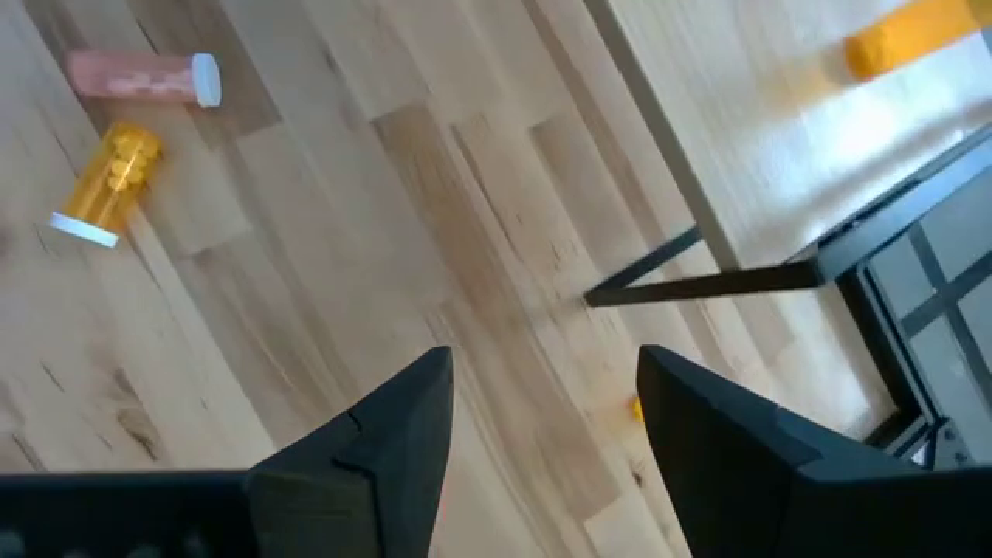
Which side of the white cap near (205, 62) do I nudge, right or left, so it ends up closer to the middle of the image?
left
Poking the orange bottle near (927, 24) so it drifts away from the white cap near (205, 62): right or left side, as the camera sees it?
left
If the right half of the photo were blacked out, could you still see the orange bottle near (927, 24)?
no
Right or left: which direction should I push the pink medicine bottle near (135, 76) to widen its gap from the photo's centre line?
left
